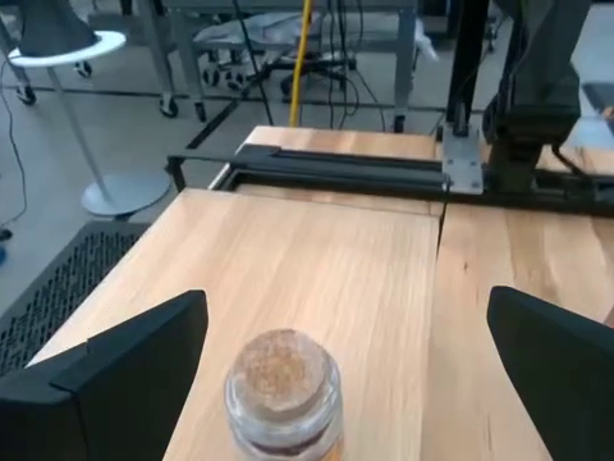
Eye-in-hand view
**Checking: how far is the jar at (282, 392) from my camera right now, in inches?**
4.9

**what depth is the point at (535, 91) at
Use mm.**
426

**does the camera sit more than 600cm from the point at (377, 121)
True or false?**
false

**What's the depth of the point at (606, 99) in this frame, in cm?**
238.9

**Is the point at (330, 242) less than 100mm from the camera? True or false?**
false

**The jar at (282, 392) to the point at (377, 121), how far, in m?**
2.388

